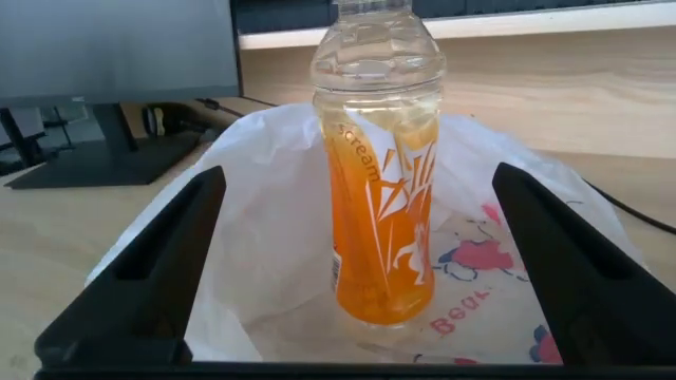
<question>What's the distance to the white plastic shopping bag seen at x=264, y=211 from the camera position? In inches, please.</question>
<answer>9in</answer>
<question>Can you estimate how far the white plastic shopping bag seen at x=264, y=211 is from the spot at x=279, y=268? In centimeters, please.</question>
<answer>5cm</answer>
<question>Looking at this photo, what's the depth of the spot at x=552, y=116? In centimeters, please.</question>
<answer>45cm</answer>
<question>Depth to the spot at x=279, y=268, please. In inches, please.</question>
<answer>10in</answer>
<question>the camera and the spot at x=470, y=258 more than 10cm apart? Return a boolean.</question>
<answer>True</answer>
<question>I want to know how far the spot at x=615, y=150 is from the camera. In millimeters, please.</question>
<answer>436mm</answer>
